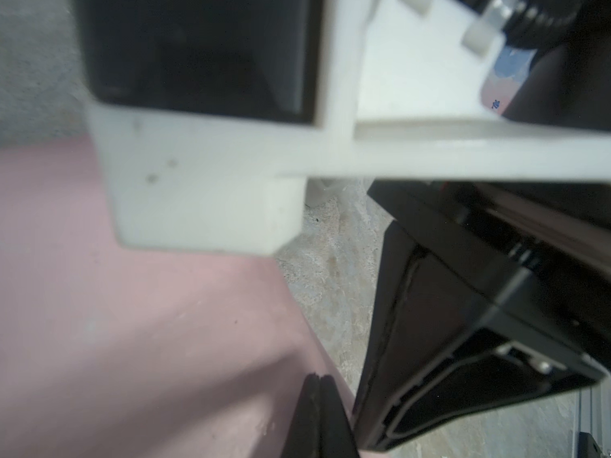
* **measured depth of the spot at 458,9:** 4.9 cm
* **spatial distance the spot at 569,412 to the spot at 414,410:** 43.8 cm
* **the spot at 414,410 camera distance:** 9.8 cm
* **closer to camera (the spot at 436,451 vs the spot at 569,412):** the spot at 436,451
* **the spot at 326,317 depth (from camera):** 20.3 cm
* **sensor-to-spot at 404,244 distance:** 8.3 cm
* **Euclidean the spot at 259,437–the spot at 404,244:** 6.6 cm
